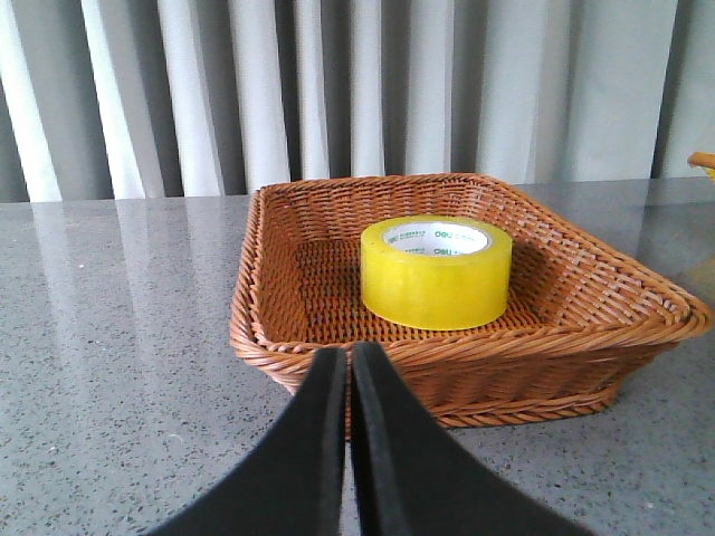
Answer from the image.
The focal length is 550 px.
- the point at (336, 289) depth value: 17.4 inches
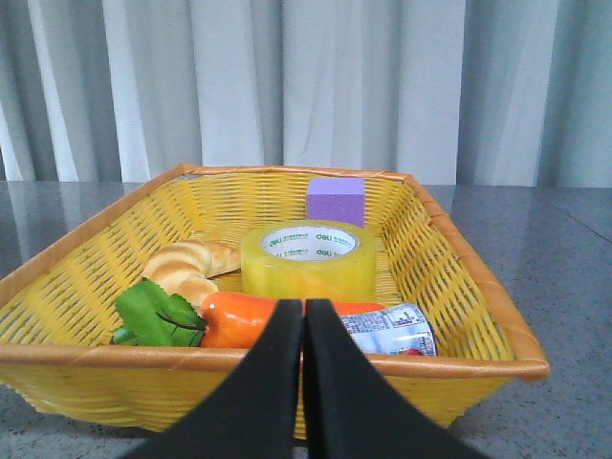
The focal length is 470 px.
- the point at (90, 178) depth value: 29.6 inches
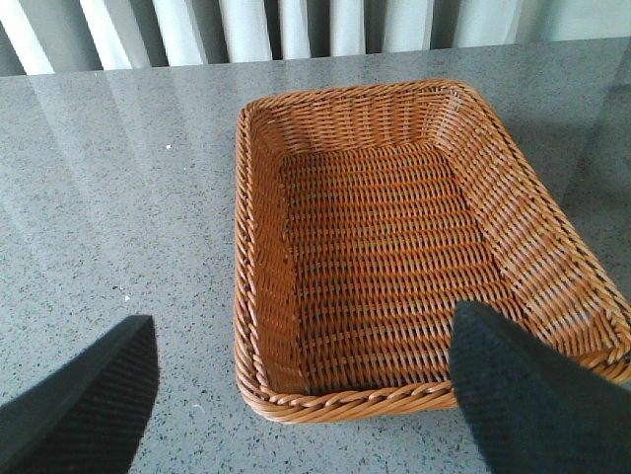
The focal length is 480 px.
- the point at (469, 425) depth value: 3.9 inches
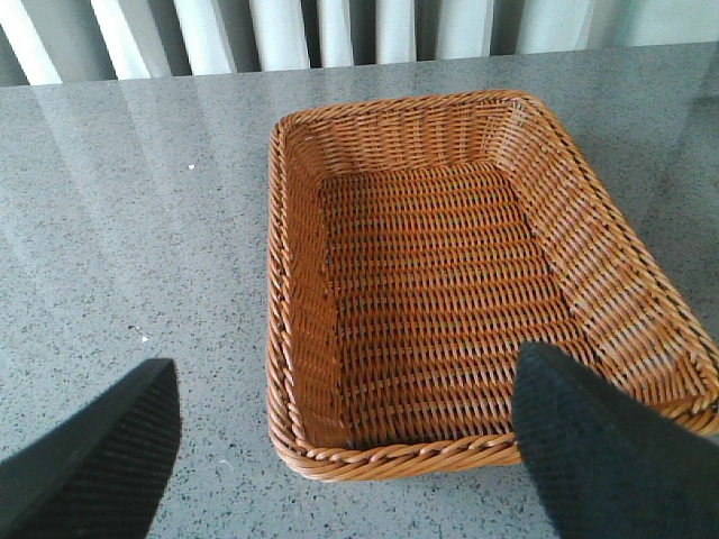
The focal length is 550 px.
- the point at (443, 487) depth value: 12.4 inches
